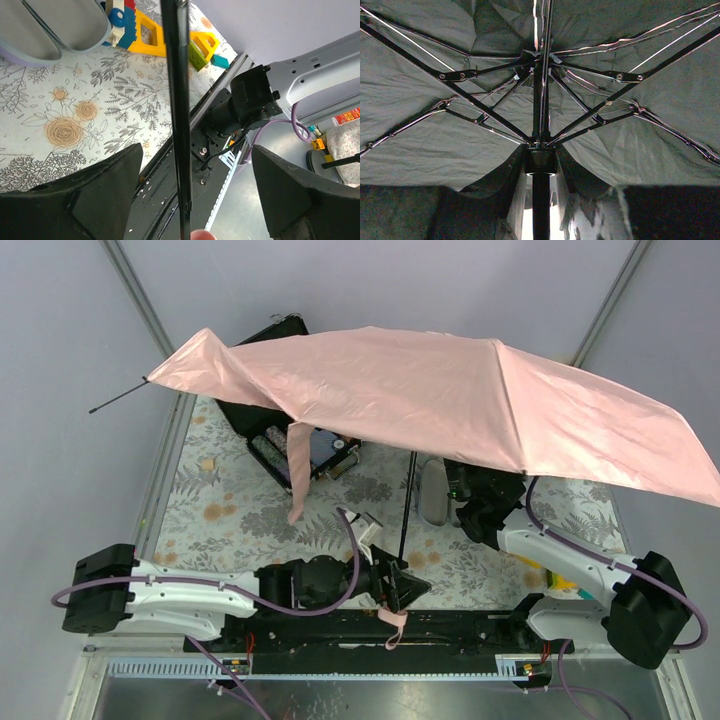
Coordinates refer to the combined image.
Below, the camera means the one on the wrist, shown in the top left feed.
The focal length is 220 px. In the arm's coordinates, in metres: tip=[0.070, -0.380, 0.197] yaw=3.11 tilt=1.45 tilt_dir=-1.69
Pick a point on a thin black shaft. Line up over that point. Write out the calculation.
Thin black shaft: at (178, 100)
Where the gripper would land: (110, 196)
Offset right in the picture ≈ -0.050 m, ignoring height (the point only appears right of the landing spot because of the viewpoint)
Offset up in the picture ≈ -0.015 m, ignoring height (the point only appears above the landing spot because of the viewpoint)
Picture right, in the arm's axes = (cos(yaw), sin(yaw)) = (cos(3.11), sin(3.11)) = (-1.000, 0.032)
Picture up, in the arm's axes = (-sin(yaw), cos(yaw)) = (-0.032, -1.000)
Move = offset right × picture right + offset up × picture up = -0.050 × (-1.000, 0.032) + (-0.015) × (-0.032, -1.000) = (0.050, 0.013) m
New position = tip + move = (0.070, -0.380) + (0.050, 0.013) = (0.120, -0.367) m
Distance to move = √(0.050² + 0.013²) = 0.052 m
Lined up before the move (within 0.02 m)? 0.052 ≥ 0.02, so no
